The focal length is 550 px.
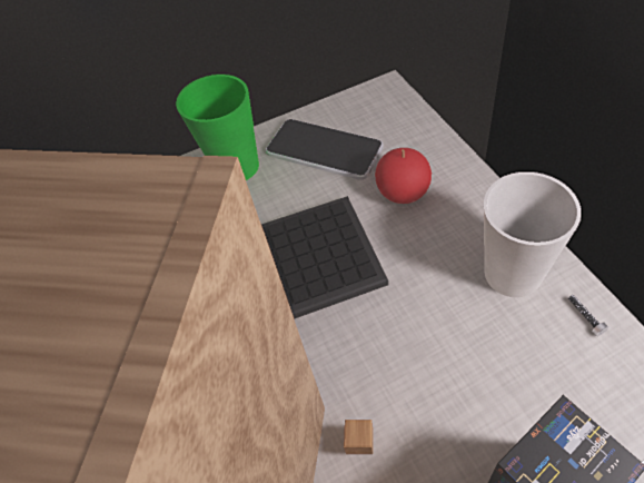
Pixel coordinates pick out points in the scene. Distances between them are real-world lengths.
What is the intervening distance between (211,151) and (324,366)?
0.947ft

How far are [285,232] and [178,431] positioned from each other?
17.15 inches

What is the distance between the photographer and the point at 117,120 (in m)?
2.036

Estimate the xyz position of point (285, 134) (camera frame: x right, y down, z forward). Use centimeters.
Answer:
(-4.8, -14.4, 74.9)

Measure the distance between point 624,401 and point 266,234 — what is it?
40.5cm

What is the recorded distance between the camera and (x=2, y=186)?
0.879ft

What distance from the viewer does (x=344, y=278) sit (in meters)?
0.590

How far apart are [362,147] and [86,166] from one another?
0.484m

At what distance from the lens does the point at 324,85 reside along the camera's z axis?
6.640 feet

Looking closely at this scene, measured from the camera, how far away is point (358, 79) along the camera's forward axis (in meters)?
2.020

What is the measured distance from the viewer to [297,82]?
2.049m

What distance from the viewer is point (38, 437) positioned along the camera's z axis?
19.2 cm

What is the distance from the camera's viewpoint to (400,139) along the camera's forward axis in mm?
728

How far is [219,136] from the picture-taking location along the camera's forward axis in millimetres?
640

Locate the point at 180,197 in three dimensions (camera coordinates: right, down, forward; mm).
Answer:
(-62, -19, 250)

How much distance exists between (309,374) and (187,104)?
1.229 ft

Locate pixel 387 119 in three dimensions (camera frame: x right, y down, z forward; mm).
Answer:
(90, -167, 755)
